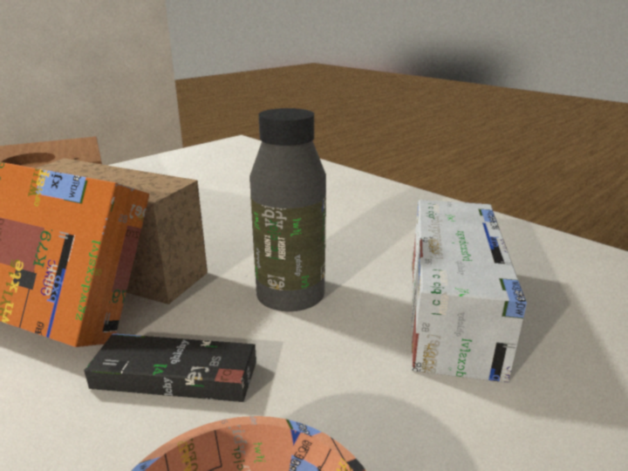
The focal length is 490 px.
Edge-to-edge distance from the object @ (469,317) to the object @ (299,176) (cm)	5
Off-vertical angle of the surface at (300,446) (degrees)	23
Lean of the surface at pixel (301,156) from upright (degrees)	21
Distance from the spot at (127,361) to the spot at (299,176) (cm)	12
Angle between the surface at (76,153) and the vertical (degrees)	90
